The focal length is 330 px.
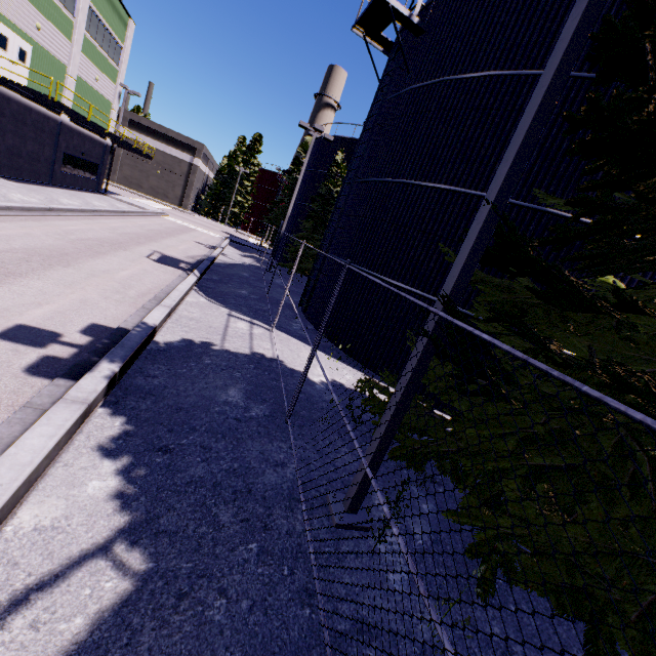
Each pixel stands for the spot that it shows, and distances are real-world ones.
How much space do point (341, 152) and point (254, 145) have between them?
4031 cm

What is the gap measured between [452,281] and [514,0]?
10.3 meters

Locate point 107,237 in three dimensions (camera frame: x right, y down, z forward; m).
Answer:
(-10.52, -4.32, 15.62)

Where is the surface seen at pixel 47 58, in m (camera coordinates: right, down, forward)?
(-17.72, -17.01, 20.73)

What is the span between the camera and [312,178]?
100.0ft

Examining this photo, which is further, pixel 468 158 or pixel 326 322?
pixel 468 158

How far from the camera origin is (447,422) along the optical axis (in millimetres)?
5129

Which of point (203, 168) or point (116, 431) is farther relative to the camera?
point (203, 168)

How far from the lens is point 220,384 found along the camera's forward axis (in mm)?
6574

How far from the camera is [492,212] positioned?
11.5 feet

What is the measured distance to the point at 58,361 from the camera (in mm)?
5520

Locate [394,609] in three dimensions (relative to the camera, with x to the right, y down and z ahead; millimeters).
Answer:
(704, 2997, 3494)

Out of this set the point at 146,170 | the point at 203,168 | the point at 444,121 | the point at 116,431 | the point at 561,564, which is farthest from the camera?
the point at 203,168

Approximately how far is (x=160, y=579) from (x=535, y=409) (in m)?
3.95

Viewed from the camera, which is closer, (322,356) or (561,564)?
(561,564)

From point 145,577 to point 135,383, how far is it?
3.69 meters

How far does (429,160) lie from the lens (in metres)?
10.1

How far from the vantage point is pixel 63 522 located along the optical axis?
3.40 metres

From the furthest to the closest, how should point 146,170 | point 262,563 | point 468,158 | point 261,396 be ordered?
point 146,170 → point 468,158 → point 261,396 → point 262,563

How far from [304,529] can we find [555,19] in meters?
12.5

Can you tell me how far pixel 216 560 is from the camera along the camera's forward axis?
11.1ft

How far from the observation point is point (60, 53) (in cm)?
2173

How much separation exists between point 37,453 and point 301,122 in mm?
23240
